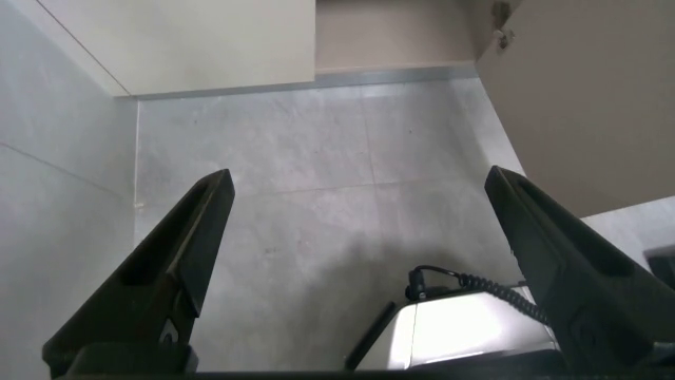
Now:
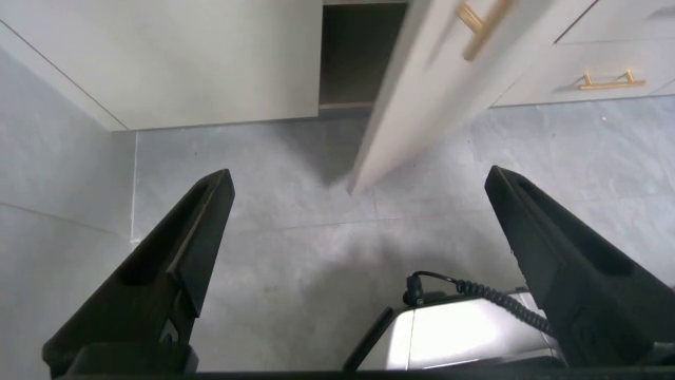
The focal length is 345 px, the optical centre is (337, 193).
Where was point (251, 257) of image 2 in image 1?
[251, 220]
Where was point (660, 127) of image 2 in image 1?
hidden
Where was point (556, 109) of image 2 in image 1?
hidden
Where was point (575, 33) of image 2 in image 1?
out of view
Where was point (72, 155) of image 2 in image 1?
[76, 115]
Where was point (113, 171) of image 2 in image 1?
[116, 136]
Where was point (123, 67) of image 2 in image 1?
[124, 23]
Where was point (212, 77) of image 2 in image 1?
[210, 35]
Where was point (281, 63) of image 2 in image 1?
[276, 20]
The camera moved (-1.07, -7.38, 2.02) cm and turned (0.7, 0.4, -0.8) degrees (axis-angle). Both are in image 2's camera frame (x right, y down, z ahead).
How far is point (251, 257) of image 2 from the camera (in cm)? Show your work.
Match in image 1: (251, 220)
Lens distortion: small
With the camera's turn undone = (251, 220) rotated by (-0.7, -0.4, 0.8) degrees = (248, 223)
Parallax in y = 223 − 257 = -34 px
Pixels from centre = 223 − 193 = 30 px
Depth = (focal length × move down − pixels from centre × move ahead) ÷ parallax = (345 × (-7.38) − 30 × 2.02) ÷ (-34) = (-2546.1 − 60.6) ÷ (-34) = -2606.7 ÷ (-34) = 76.7 cm
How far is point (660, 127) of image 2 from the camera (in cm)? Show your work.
Match in image 1: hidden, so can't triangulate
Depth by eye ≈ 94.3 cm
